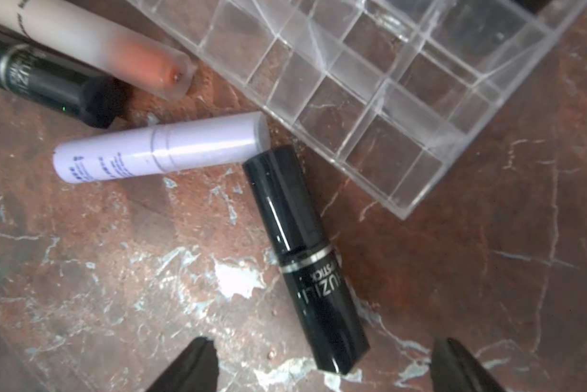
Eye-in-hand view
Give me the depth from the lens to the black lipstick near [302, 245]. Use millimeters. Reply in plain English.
From the viewpoint of this photo, the black lipstick near [302, 245] is 109 millimeters away.
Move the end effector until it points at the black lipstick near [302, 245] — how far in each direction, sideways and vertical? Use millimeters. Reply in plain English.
Lining the jaws up with the black lipstick near [302, 245] requires a translation of 8 millimeters to the left and 17 millimeters up.
